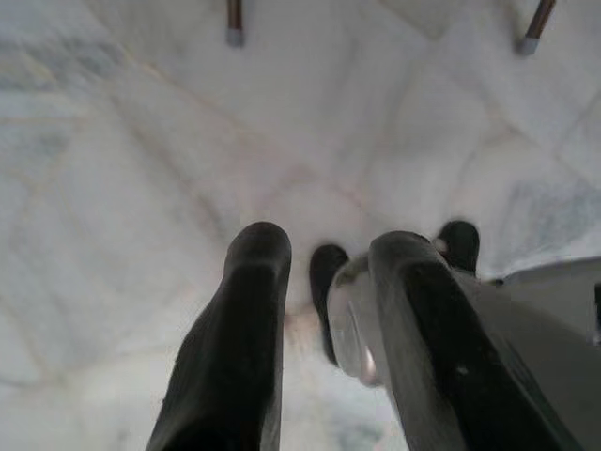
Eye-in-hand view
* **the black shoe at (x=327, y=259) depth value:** 57.9 cm
